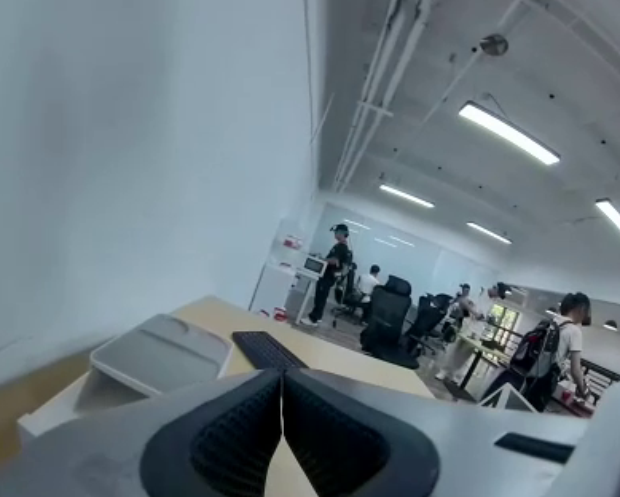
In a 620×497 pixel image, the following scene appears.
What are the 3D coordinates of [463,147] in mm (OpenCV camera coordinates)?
(2594, -1679, 3641)

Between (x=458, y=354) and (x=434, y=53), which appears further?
(x=458, y=354)

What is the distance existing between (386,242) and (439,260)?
118.1 centimetres

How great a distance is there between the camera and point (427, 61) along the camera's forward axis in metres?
2.262

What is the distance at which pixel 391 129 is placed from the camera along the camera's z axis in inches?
158.46

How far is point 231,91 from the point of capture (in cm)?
60.9

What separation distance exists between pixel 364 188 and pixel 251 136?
4.212 meters

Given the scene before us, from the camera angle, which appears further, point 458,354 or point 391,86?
point 458,354

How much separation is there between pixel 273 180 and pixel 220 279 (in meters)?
0.696

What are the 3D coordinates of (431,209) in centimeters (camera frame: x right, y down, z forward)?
(248.7, -79.6, 476.8)

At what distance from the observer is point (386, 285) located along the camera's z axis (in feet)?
8.057

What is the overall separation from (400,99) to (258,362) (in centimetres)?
383.0

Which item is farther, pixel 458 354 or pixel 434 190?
pixel 434 190

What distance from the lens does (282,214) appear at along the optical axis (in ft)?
6.983

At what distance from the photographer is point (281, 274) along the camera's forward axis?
2.099 m

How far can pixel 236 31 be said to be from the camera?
0.495 m

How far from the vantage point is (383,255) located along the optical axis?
474.7 cm

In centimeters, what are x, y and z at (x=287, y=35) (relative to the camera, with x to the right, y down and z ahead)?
(-6.4, -87.6, 80.7)

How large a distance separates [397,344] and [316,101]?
8.069ft

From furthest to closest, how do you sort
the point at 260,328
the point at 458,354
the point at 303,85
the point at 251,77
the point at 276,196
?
the point at 458,354
the point at 276,196
the point at 303,85
the point at 260,328
the point at 251,77

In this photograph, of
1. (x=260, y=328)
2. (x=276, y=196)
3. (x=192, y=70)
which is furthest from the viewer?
(x=276, y=196)

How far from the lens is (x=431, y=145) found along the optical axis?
4.011 meters

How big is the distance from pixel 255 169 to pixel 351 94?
277.5cm
